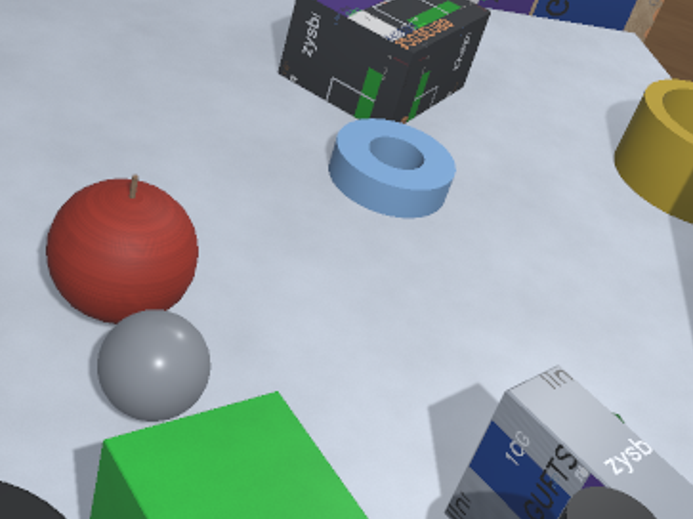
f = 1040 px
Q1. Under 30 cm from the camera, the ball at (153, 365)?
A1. No.

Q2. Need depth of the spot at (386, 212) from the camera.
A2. 56.1 cm.

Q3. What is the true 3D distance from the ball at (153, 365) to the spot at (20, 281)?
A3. 10.3 cm.

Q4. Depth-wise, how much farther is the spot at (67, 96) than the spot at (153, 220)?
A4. 15.6 cm.

